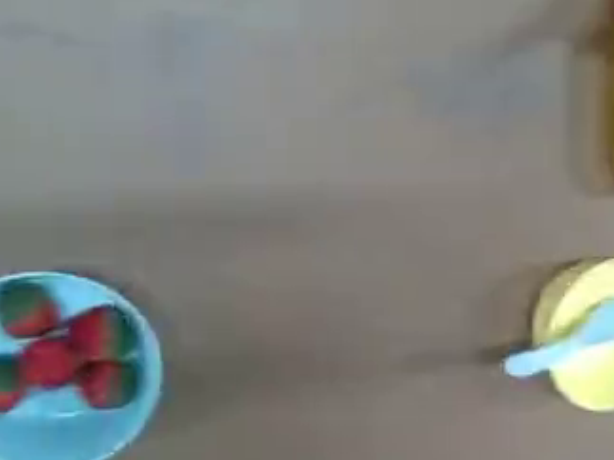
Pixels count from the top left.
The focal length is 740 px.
How far does the camera sit from the point at <246, 229>?
A) 48.6 cm B) 30.3 cm
A
What's the distance to the handle @ <544, 354> from the camera position?
A) 49.4 cm B) 72.5 cm
A
Please report the distance between the lens and the point at <219, 63>.
A) 172.9 cm B) 89.9 cm C) 46.8 cm D) 332.6 cm
C
Can you tell how far the point at <438, 249> is from the camera?
A) 9.0 cm B) 16.1 cm C) 51.9 cm D) 28.9 cm
C
Distance between the handle @ <544, 354> and the point at <230, 18> please
A) 29.9 cm B) 16.7 cm C) 5.2 cm D) 9.3 cm
A
